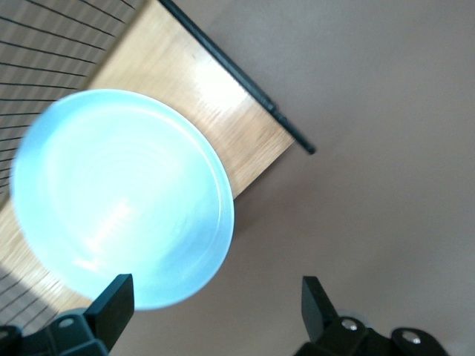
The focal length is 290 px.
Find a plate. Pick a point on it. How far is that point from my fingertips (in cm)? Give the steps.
Where the fingertips would meet: at (220, 283), depth ≈ 16.4 cm
Plate: at (121, 189), depth ≈ 25.6 cm
Forward = object depth − fingertip depth = 25.6 − 16.4 = 9.2 cm
Right of the fingertips ≈ -9.5 cm
Down from the fingertips ≈ -5.0 cm
Total distance = √(forward² + right² + down²) = √(9.2² + (-9.5)² + (-5.0)²) = 14.1 cm
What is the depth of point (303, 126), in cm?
37.8
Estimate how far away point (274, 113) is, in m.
0.223
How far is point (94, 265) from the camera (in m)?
0.276
